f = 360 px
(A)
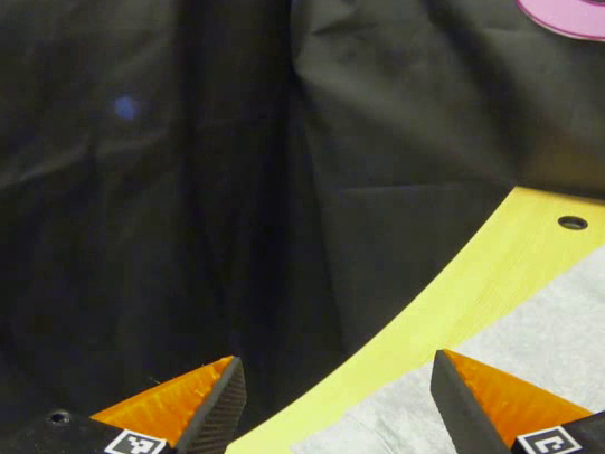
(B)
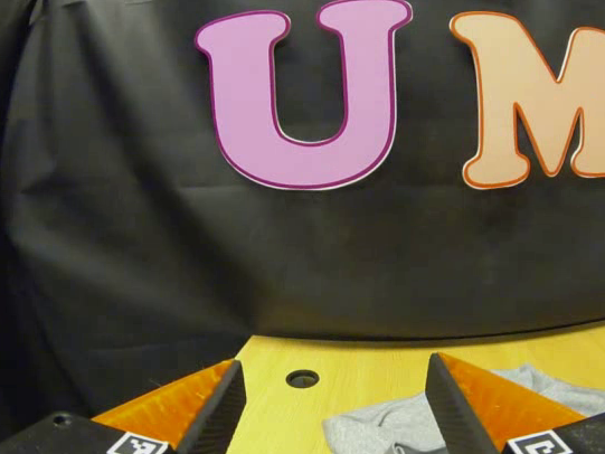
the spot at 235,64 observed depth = 420 millimetres
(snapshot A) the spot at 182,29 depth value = 387 millimetres
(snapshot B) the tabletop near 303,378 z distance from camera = 533 millimetres
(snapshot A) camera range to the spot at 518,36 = 432 millimetres
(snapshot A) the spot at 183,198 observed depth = 475 millimetres
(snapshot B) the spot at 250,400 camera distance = 485 millimetres
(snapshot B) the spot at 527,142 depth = 408 millimetres
